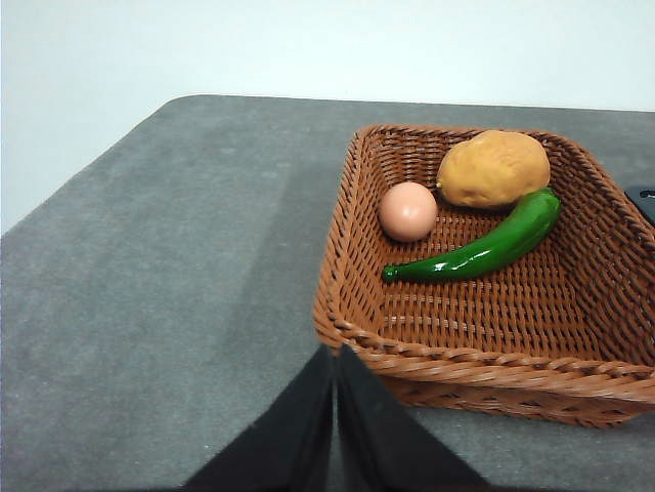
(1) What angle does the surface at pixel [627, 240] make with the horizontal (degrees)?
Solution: 67
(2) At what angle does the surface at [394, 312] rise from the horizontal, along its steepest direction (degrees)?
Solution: 3
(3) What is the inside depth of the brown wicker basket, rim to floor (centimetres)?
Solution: 5.4
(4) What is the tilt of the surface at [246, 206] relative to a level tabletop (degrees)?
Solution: 0
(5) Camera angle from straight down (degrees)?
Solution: 57
